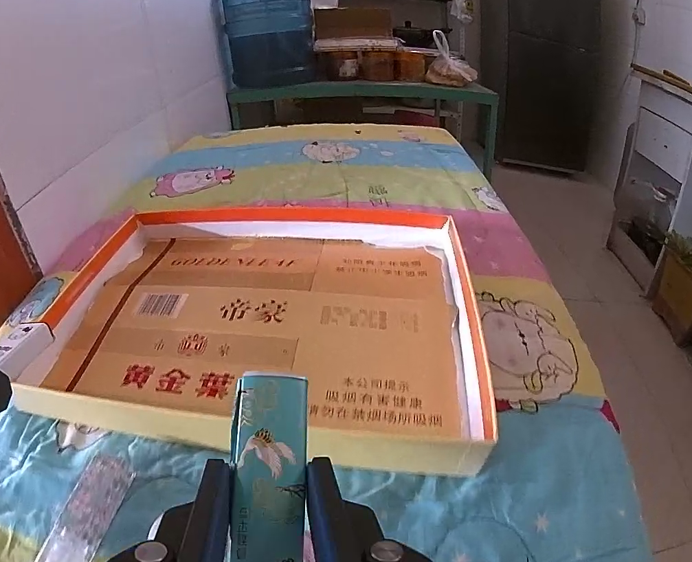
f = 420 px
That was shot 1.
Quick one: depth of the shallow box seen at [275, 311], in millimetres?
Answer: about 295 mm
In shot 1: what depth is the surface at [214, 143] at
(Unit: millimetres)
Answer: about 699 mm
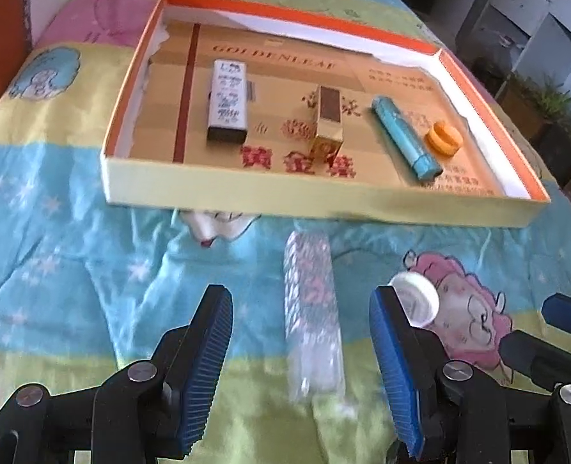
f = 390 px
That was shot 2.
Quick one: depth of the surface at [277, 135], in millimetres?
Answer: about 257 mm
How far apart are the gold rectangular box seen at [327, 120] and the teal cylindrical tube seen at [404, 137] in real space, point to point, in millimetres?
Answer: about 65 mm
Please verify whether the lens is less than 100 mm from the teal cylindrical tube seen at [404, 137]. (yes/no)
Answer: no
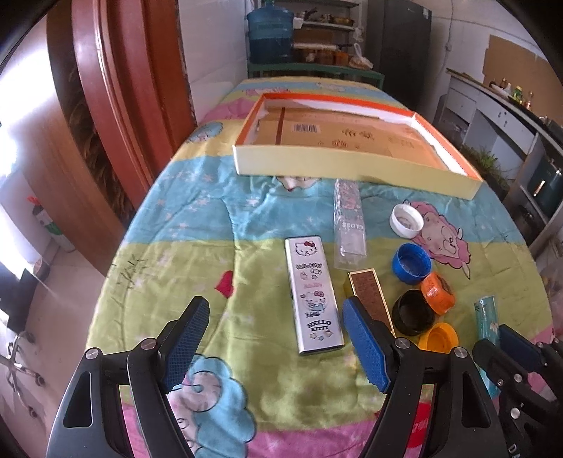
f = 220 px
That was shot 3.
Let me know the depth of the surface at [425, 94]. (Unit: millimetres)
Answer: about 1553 mm
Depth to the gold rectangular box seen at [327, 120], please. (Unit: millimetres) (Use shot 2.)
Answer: about 251 mm
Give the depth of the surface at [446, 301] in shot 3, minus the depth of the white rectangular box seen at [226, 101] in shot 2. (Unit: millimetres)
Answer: -141 mm
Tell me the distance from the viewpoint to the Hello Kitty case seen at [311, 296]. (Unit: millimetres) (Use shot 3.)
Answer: about 124 mm
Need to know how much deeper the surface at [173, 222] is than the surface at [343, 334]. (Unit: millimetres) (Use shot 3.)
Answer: about 58 mm
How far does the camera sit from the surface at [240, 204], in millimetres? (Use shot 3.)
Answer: about 184 mm
